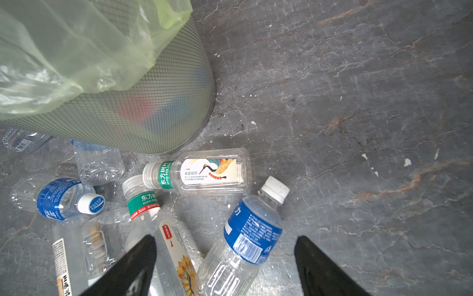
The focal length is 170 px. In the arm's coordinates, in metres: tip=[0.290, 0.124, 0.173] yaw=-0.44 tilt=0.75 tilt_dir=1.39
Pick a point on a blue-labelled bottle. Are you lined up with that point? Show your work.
Blue-labelled bottle: pixel (252, 230)
Spot straight below the gripper: (245, 218)
Gap right in the picture ≈ 0.007 m
Gap up in the picture ≈ -0.012 m
Picture right, in the arm's axes = (cos(yaw), sin(yaw)) = (cos(-0.44), sin(-0.44)) = (0.905, -0.426)
Picture up, in the arm's axes = (-sin(yaw), cos(yaw)) = (0.426, 0.905)
Move = gap right · picture right + gap up · picture up = 0.007 · (0.905, -0.426) + (-0.012) · (0.426, 0.905) = (0.001, -0.014) m
New position = tip + move = (0.290, 0.124) + (0.001, -0.014) = (0.291, 0.110) m
Length of the move = √(0.001² + (-0.014)²) = 0.014 m
Lined up (within 0.02 m)? 0.014 < 0.02, so yes
